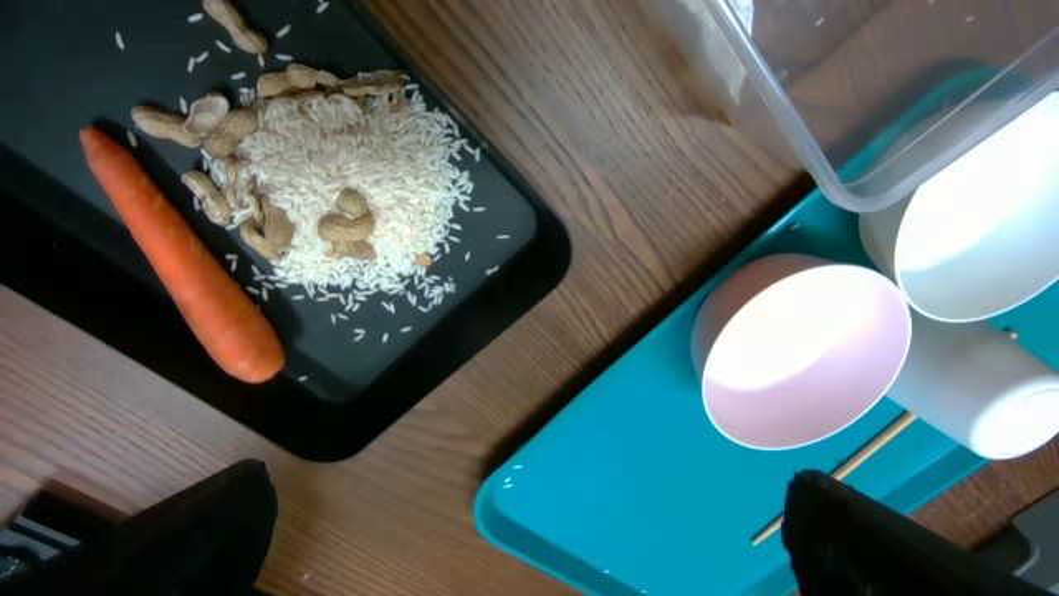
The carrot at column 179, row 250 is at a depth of twenty-four centimetres.
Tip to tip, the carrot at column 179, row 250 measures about thirteen centimetres.
